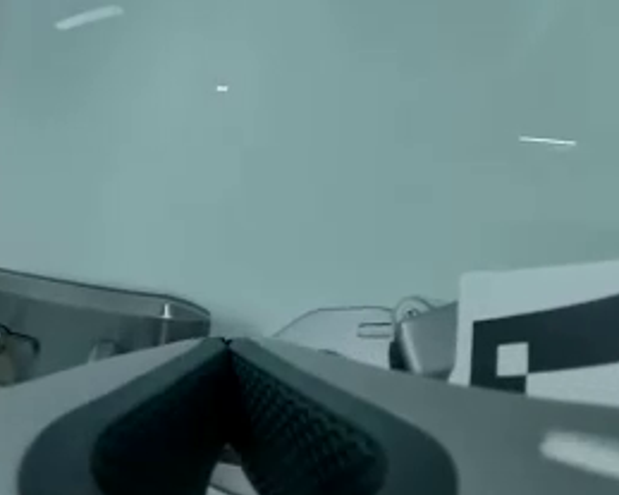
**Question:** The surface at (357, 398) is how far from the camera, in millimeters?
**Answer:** 83

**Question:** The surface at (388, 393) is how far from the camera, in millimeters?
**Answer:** 85

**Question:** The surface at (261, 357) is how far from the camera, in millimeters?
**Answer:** 102

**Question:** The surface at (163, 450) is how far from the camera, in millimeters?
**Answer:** 81

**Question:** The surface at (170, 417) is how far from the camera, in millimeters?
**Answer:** 82

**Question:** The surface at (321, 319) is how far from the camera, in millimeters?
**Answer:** 174

